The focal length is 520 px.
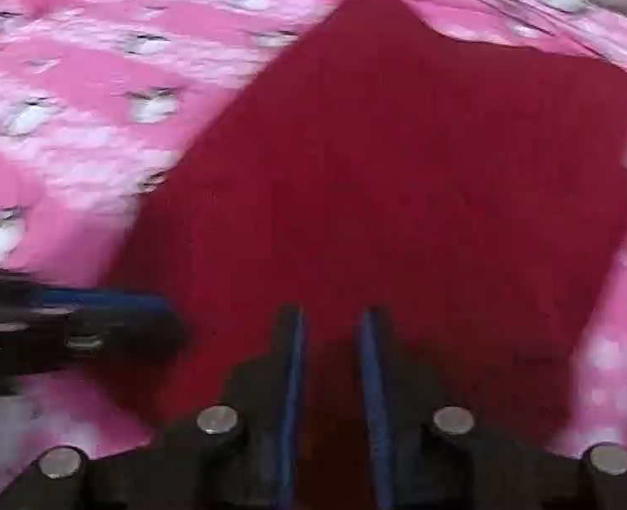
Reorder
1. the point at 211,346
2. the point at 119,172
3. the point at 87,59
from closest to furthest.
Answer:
1. the point at 211,346
2. the point at 119,172
3. the point at 87,59

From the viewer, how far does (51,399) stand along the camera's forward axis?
0.20 meters

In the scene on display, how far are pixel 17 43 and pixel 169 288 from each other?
17.46 inches

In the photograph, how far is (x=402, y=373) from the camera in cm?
9.7

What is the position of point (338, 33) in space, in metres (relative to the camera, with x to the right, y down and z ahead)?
(0.014, -0.127, 0.278)

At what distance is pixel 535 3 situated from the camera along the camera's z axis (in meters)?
0.39

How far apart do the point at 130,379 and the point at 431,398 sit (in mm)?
141

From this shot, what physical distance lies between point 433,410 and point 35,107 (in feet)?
1.26

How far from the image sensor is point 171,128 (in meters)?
0.31

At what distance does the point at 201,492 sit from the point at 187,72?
0.35 m

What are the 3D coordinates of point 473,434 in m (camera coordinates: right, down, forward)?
(0.025, 0.029, 0.076)

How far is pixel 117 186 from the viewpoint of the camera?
0.27 m

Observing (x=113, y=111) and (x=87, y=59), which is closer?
(x=113, y=111)

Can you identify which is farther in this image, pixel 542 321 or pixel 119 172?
pixel 119 172

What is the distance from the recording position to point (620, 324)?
0.578 ft

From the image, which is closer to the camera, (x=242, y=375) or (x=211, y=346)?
(x=242, y=375)

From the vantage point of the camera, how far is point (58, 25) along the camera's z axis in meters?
0.49

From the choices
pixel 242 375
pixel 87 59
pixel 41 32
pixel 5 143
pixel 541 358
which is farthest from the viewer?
pixel 41 32

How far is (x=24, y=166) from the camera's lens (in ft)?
0.99

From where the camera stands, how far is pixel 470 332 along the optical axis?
0.18 m

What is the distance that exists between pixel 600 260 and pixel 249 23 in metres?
0.38

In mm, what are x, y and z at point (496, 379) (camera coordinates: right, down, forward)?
(62, 44, 167)

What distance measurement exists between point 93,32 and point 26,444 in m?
0.43
